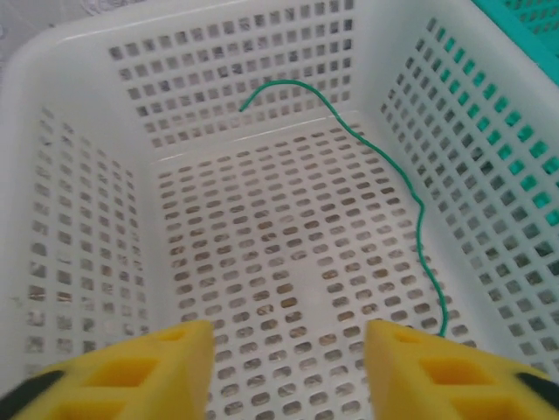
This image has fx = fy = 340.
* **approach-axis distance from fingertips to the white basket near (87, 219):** 96 mm
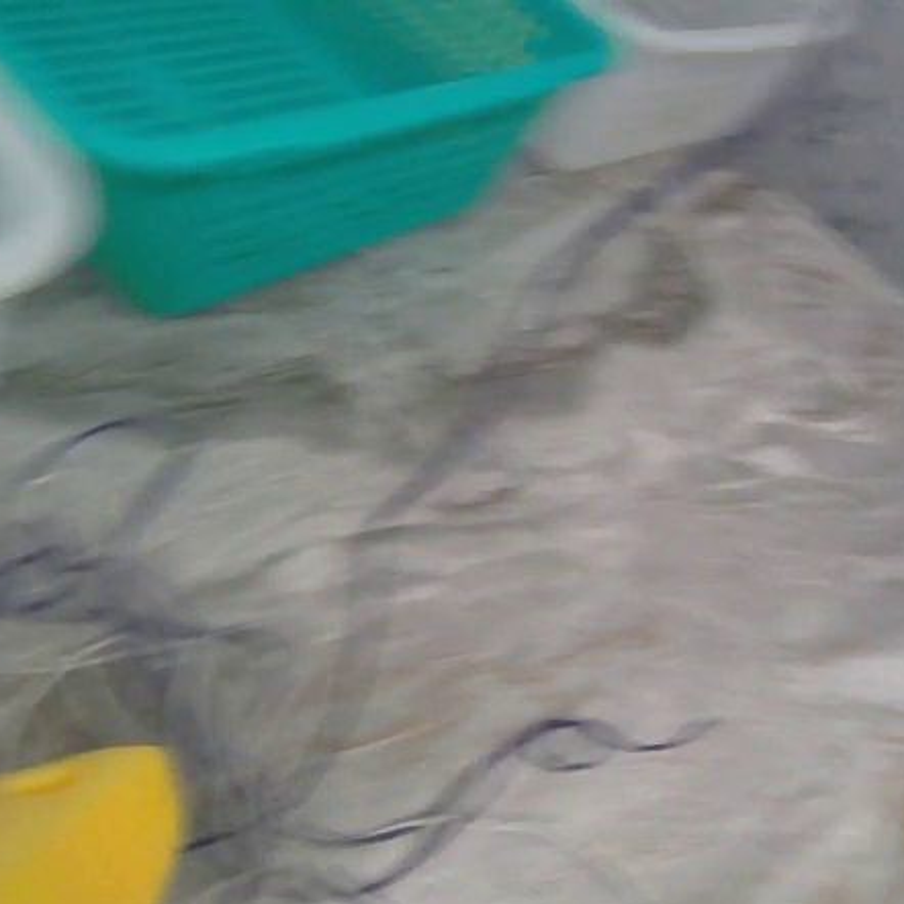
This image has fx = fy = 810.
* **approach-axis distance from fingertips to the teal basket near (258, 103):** 393 mm
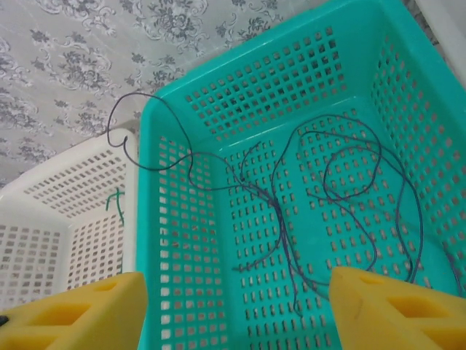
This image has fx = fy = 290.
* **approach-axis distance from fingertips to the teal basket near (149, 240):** 129 mm
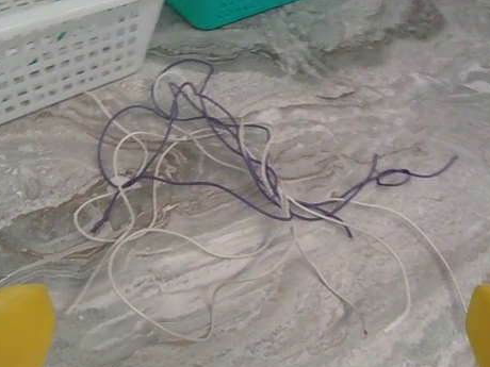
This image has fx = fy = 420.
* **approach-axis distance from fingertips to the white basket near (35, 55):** 190 mm
